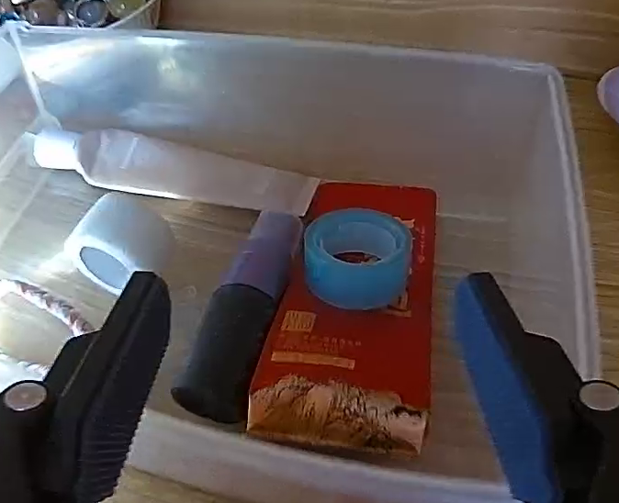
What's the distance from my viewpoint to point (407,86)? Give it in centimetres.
Approximately 21.3cm.
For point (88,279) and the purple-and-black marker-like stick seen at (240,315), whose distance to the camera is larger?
My answer is point (88,279).
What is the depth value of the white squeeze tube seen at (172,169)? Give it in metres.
It's about 0.256m away.
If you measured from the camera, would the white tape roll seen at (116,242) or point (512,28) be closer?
The white tape roll seen at (116,242), by the look of it.
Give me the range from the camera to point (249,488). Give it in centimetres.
Estimated at 15.7cm.
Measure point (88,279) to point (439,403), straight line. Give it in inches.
roughly 6.0in
